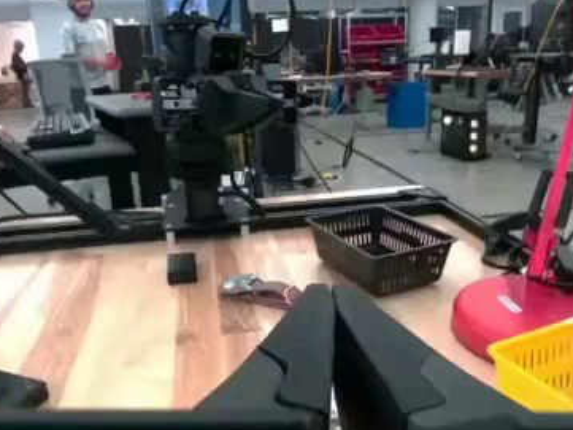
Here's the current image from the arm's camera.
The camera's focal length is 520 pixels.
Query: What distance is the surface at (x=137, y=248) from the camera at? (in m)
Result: 0.72 metres
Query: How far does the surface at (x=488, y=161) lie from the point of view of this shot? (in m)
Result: 4.65 metres
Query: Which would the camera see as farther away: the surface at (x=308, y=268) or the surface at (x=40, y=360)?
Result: The surface at (x=308, y=268)
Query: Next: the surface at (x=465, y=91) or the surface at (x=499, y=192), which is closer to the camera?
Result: The surface at (x=499, y=192)
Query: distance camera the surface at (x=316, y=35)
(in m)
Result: 4.41 metres
